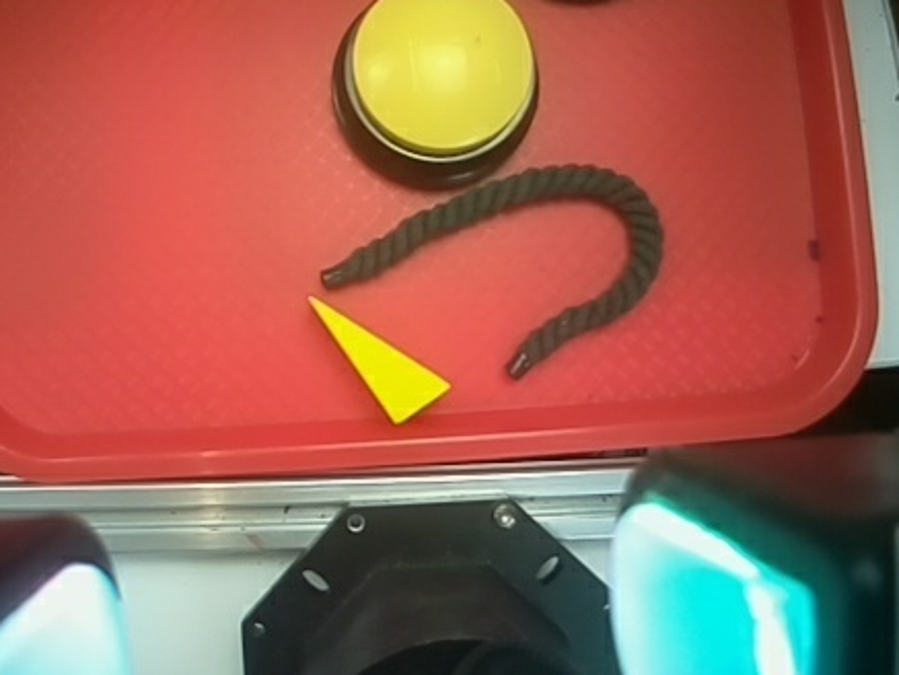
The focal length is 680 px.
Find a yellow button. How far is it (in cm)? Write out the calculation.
Pixel: (441, 73)
Opposite edges: (350, 65), (533, 65)
Size in pixels = 533 − 350 = 183 px
True size ≈ 7.3 cm
Distance = focal length × true size ÷ size in pixels = 680 × 7.3 ÷ 183 = 27.1 cm
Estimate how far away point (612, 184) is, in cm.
29.9
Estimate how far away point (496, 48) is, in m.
0.27
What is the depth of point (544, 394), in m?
0.30
